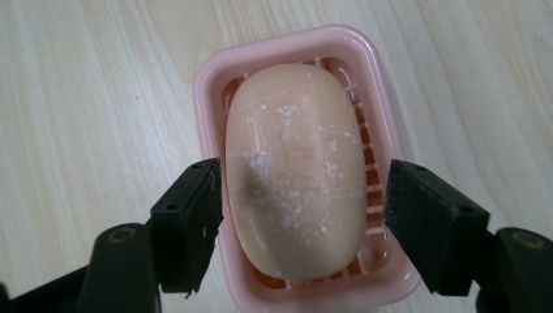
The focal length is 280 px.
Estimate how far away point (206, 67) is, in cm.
12.9
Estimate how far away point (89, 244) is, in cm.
15.9
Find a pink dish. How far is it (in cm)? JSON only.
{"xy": [378, 279], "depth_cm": 12.1}
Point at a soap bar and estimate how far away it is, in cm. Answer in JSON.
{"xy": [296, 183], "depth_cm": 11.1}
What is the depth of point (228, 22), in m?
0.165
